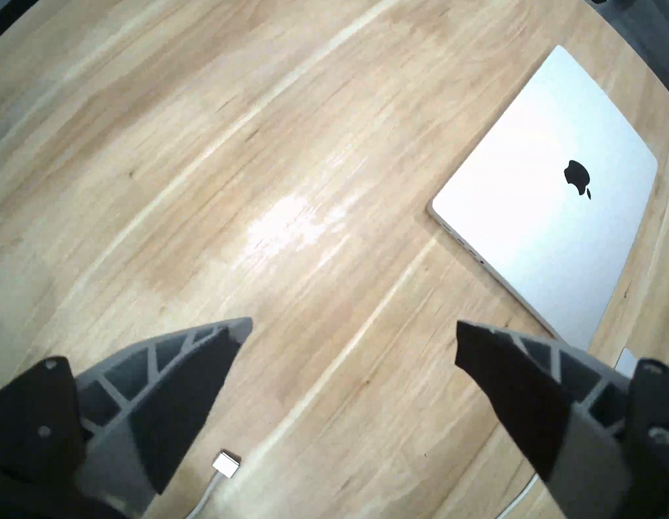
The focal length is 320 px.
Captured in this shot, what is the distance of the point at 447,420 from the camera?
0.27 m

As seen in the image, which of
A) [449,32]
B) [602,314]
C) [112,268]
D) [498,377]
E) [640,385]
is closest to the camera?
[640,385]

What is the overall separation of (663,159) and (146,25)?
0.69 metres

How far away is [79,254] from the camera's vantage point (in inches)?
9.39

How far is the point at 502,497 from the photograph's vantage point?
27.2cm

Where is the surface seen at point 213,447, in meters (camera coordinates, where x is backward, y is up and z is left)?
(-0.240, -0.147, 0.095)

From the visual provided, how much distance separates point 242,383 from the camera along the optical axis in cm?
24.9

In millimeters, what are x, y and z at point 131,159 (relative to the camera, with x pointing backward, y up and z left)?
(-253, 82, 171)

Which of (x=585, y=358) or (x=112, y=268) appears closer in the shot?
(x=585, y=358)

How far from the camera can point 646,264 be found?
33.3cm

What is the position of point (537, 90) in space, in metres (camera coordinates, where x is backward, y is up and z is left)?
(-0.310, 0.188, -0.226)

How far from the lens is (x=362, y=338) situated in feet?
0.88

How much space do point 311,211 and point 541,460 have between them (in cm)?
23.4

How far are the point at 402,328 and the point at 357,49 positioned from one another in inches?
10.83

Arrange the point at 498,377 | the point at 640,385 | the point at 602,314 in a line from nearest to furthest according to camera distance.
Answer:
1. the point at 640,385
2. the point at 498,377
3. the point at 602,314

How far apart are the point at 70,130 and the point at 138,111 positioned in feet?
0.21

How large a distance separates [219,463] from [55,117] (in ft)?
1.07

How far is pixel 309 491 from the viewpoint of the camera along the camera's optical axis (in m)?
0.25

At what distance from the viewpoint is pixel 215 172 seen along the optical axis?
0.862 feet

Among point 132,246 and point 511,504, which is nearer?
point 132,246

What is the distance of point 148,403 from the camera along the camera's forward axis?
0.213 ft

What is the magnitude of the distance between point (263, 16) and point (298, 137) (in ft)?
0.46

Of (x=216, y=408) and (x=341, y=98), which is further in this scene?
(x=341, y=98)
